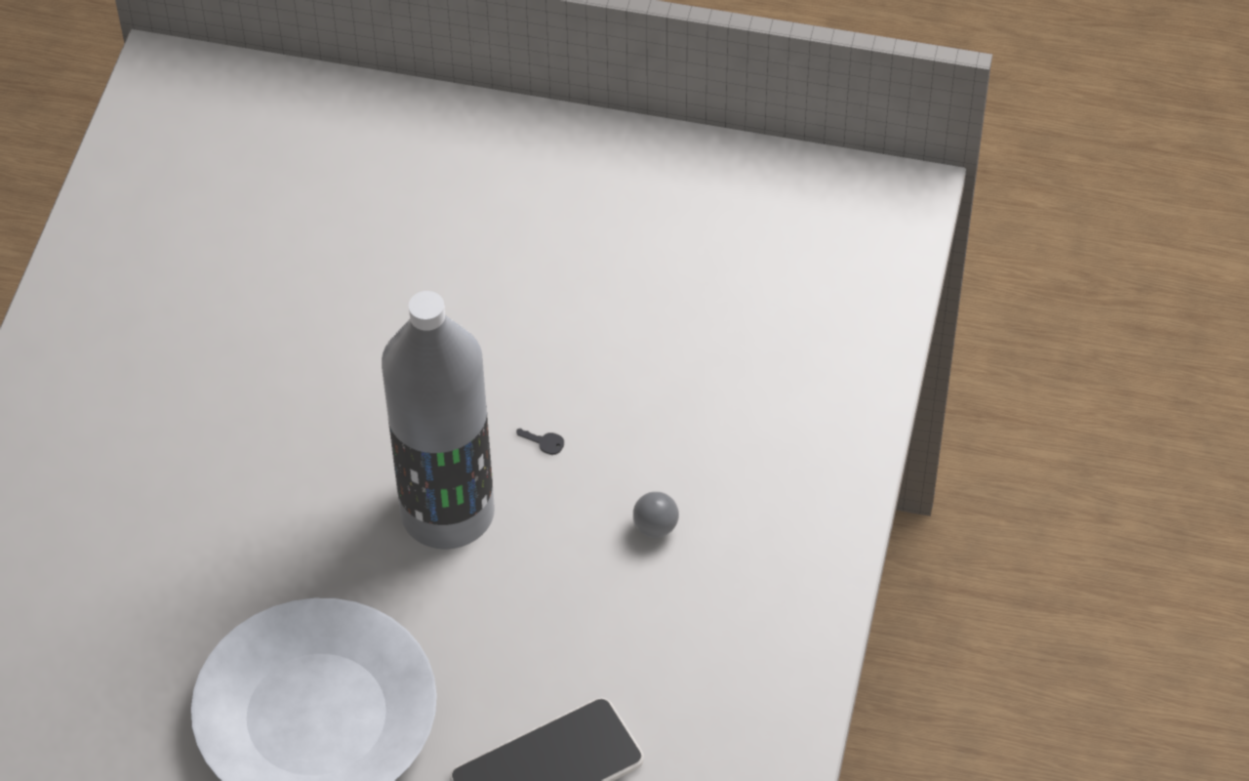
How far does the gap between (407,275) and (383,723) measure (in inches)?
19.91

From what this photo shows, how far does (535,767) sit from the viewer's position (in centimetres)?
262.9

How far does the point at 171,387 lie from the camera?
113.56 inches

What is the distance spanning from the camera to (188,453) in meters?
2.839

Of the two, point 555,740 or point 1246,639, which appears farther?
point 1246,639

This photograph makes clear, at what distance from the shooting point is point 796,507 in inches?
110.09

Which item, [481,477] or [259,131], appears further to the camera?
[259,131]

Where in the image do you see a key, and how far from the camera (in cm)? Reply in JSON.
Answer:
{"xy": [544, 441], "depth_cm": 283.8}

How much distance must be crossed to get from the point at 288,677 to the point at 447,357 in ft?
1.120

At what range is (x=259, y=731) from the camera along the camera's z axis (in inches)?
104.63

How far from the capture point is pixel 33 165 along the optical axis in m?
3.875

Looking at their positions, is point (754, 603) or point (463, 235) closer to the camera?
point (754, 603)

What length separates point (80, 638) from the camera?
8.924ft

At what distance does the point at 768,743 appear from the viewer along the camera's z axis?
265.0 centimetres

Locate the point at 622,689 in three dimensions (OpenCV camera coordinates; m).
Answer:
(-0.002, 0.266, 2.684)

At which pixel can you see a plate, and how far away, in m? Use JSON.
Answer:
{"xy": [314, 696], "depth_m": 2.678}

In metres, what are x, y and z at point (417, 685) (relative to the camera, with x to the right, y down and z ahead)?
(-0.184, 0.261, 2.668)

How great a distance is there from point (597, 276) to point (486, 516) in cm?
31.3

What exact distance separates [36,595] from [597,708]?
20.78 inches
